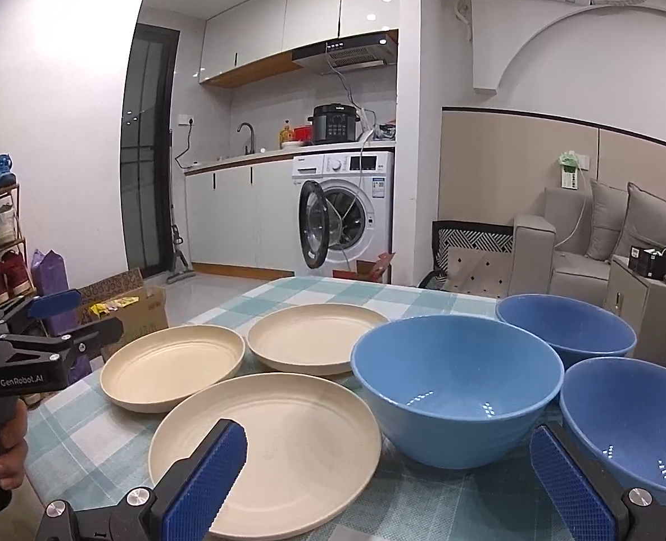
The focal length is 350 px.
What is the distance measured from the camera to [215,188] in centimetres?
253.1

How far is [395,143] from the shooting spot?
1.75 meters

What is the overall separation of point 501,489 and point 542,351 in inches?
4.82

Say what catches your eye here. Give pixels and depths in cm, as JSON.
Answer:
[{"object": "largest bowl", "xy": [457, 383], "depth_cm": 30.6}]

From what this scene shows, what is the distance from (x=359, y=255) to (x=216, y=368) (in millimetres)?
1573

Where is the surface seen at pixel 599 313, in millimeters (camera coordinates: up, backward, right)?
(-41, -332, 327)

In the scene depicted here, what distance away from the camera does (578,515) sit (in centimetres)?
5.4

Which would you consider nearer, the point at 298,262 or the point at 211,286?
the point at 298,262

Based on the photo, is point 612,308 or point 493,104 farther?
point 493,104

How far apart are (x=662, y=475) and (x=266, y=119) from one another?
10.273ft

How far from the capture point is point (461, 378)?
30.7 cm

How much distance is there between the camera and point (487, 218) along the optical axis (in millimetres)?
2069

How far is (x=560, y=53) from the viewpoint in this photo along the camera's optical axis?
5.177 feet

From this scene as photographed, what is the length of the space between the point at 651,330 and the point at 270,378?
95.9 cm

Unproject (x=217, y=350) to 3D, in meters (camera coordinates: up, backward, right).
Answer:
(-0.103, -0.445, -0.160)

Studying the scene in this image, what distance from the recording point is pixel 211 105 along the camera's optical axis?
2750mm

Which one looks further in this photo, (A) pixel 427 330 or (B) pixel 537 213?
(B) pixel 537 213

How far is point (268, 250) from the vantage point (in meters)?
2.40
